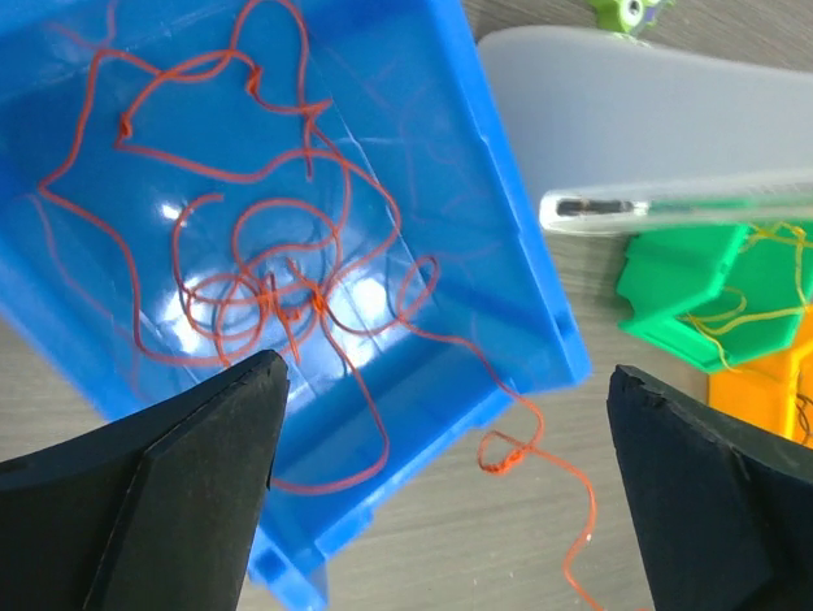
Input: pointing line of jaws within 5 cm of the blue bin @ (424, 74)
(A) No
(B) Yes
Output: (B) Yes
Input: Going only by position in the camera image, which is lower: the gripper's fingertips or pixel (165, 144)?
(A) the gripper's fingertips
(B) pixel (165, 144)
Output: (A) the gripper's fingertips
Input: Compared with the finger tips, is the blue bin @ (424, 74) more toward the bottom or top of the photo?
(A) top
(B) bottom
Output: (A) top
